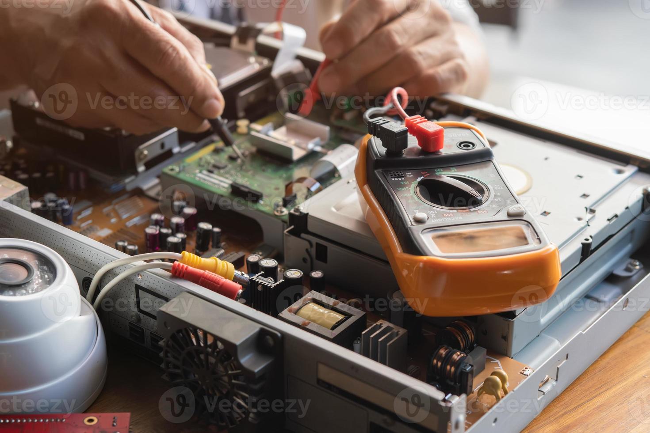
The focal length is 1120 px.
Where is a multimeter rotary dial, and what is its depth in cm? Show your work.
Position in the image: (452, 191)
Edges: (415, 188), (489, 195)
Apparent span = √((489 − 415)² + (195 − 188)²) = 74 px
True span ≈ 4.1 cm
Distance = focal length × true span / apparent span = 1120 × 4.1 / 74 = 62.1 cm
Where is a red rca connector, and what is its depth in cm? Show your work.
Position in the image: (208, 280)
Edges: (171, 266), (241, 293)
Apparent span = √((241 − 171)² + (293 − 266)²) = 75 px
True span ≈ 4.2 cm
Distance = focal length × true span / apparent span = 1120 × 4.2 / 75 = 62.7 cm
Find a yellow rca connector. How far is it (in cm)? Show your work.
Position in the image: (208, 264)
Edges: (181, 256), (234, 272)
Apparent span = √((234 − 181)² + (272 − 256)²) = 55 px
True span ≈ 3.2 cm
Distance = focal length × true span / apparent span = 1120 × 3.2 / 55 = 65.2 cm
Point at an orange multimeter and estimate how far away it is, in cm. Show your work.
Position in the image: (454, 226)
Edges: (365, 138), (532, 304)
Apparent span = √((532 − 365)² + (304 − 138)²) = 235 px
True span ≈ 12.6 cm
Distance = focal length × true span / apparent span = 1120 × 12.6 / 235 = 60.1 cm
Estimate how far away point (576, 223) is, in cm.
67.2
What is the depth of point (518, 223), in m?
0.596
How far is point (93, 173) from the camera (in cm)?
81.9
